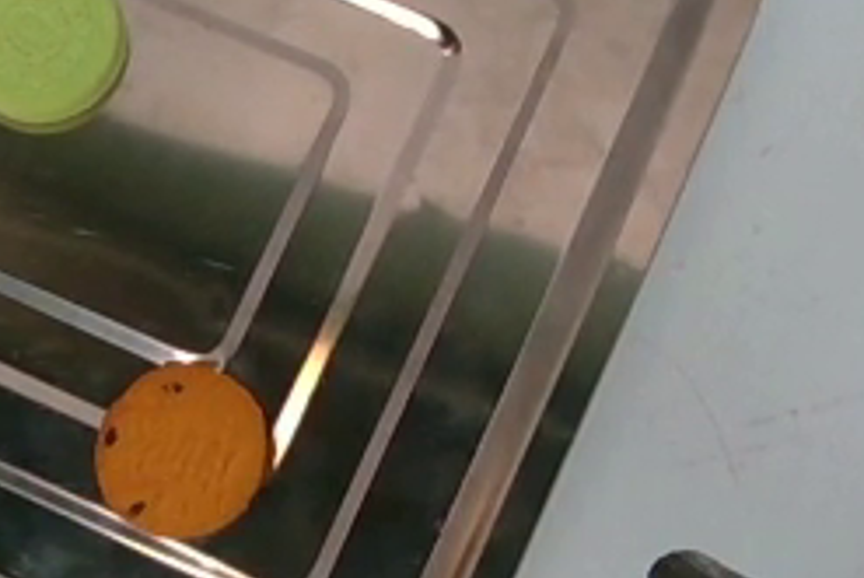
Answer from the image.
If the green cookie @ <40, 33> were nudged slightly to the right from the camera's view, would the green cookie @ <40, 33> and the orange cookie @ <187, 432> end up further apart or closer together?
closer together
For a person standing where the camera is and facing the same way, which hand, left or right, is farther from the green cookie @ <40, 33>?
right
